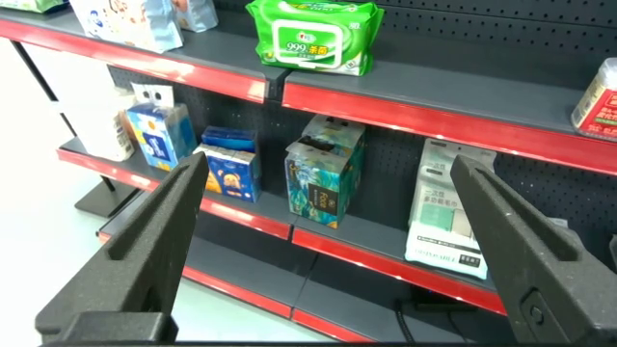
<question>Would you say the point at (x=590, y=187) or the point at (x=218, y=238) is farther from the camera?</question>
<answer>the point at (x=218, y=238)</answer>
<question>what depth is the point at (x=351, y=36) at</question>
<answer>48 centimeters</answer>
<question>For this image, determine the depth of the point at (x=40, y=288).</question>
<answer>110 centimeters</answer>
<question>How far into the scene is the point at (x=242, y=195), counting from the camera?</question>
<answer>81 centimeters</answer>
